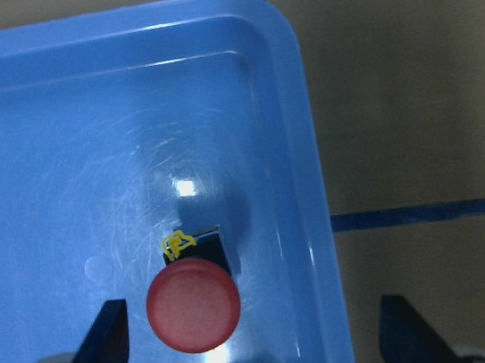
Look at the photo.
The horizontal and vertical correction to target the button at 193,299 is 2.2 centimetres to the left and 0.2 centimetres up.
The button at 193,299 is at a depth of 16.3 centimetres.
